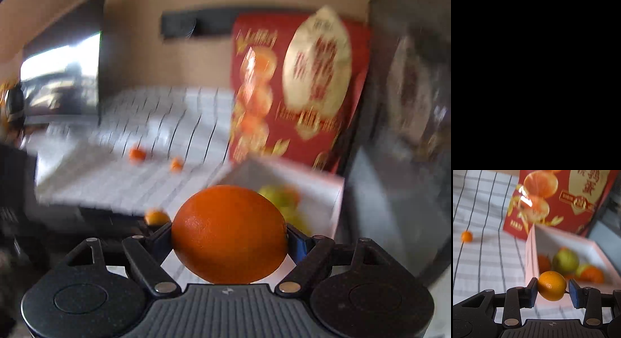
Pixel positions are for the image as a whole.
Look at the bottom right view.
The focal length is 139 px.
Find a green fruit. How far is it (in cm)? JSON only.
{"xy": [566, 262], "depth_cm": 29.3}
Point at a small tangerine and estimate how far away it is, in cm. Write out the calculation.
Position in the image: (552, 286)
Edge pixels: (537, 281), (565, 290)
Size in the image = sqrt((565 - 537)**2 + (290 - 281)**2) = 29 px
Actual size ~ 2.9 cm
Distance from the camera = focal length * actual size / size in the image = 139 * 2.9 / 29 = 13.9 cm
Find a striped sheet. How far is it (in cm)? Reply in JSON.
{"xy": [459, 265], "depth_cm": 22.3}
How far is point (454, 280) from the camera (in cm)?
19.1
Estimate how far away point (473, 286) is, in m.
0.20
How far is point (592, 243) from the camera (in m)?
0.41
